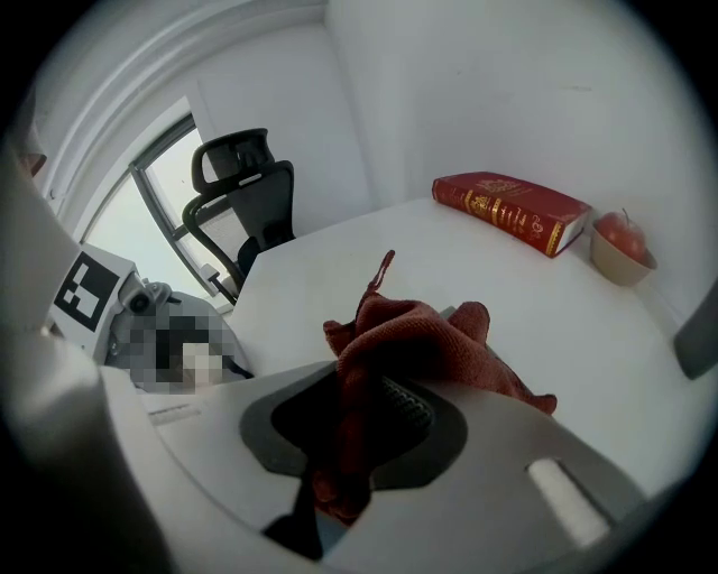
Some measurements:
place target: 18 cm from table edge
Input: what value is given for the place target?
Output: 18 cm from table edge
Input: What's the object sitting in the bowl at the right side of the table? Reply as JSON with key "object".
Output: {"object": "red apple"}
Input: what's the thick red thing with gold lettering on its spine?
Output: It's a thick hardcover book.
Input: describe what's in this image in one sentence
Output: A wide-angle wrist camera view of a white table in a white room, with a gripper at a crumpled dark red cloth, a thick book and a bowl of fruit further back, and an office chair by a window.
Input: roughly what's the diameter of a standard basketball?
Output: A standard basketball is about 24 cm in diameter.
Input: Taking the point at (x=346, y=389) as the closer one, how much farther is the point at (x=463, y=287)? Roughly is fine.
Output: 0.08m.
